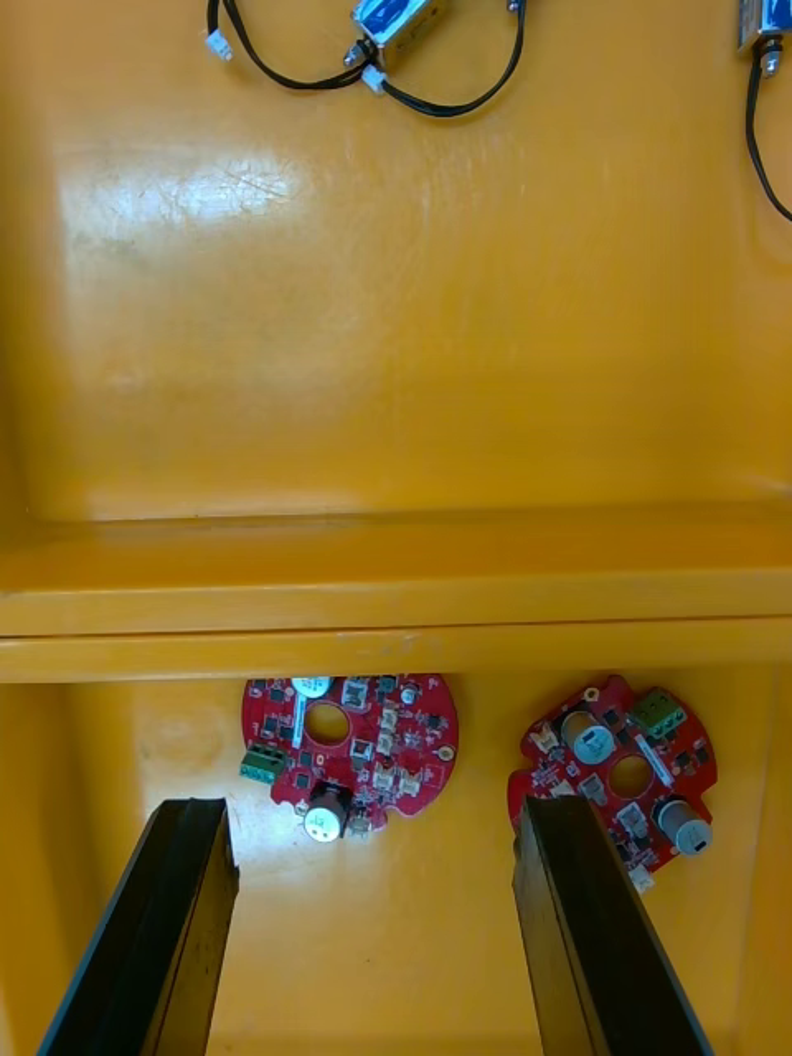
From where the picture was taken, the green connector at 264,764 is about 0.264 m away.
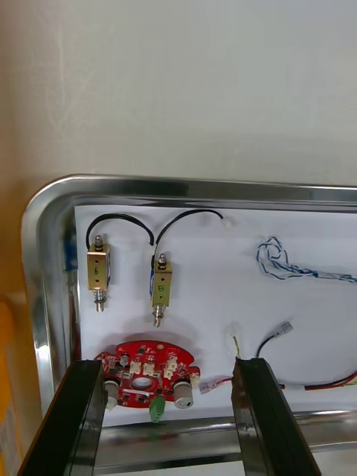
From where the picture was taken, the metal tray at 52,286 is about 0.195 m away.
